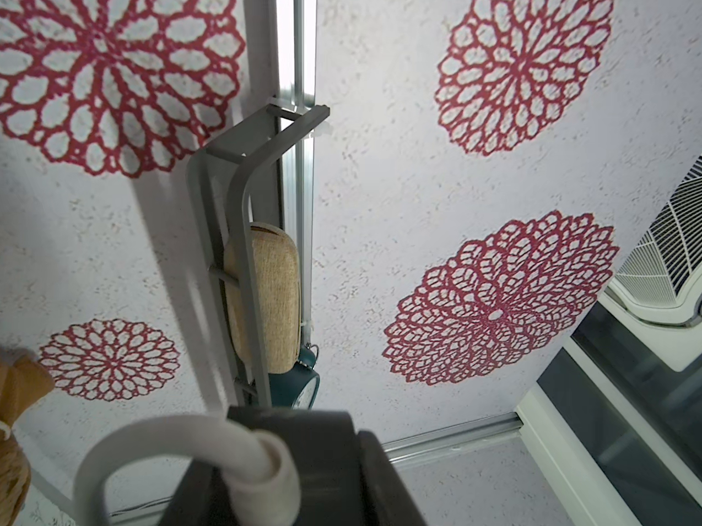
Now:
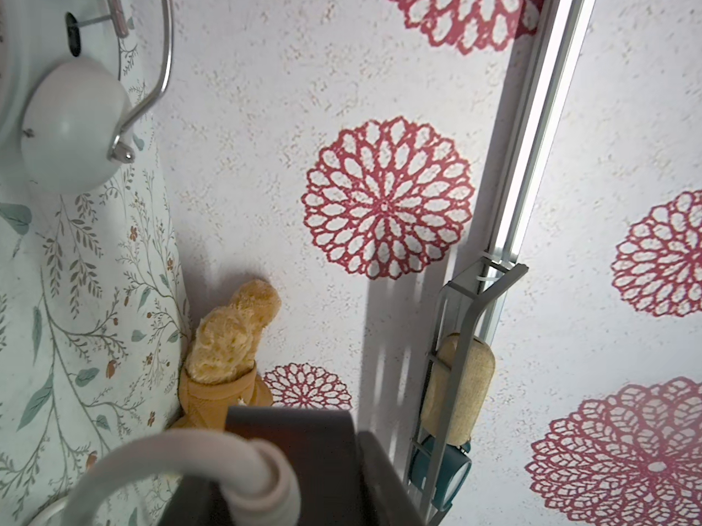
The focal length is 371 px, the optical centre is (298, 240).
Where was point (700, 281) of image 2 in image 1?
[526, 101]
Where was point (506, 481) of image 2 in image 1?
[367, 372]
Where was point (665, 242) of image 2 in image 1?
[490, 50]
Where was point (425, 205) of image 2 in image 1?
[168, 33]
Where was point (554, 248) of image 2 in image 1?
[366, 82]
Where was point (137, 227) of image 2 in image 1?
out of view
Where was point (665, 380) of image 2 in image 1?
[498, 227]
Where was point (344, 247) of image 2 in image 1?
[65, 131]
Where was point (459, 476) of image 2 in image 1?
[308, 391]
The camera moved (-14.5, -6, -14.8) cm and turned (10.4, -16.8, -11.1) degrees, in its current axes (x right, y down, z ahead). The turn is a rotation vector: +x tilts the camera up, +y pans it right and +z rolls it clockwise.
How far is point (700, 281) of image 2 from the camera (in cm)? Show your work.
In image 1: (526, 101)
Lens distortion: small, but non-square pixels can throw off triangulation
Depth ≈ 44.4 cm
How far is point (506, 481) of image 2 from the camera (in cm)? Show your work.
In image 1: (367, 372)
Lens distortion: small, but non-square pixels can throw off triangulation
Depth ≈ 68.0 cm
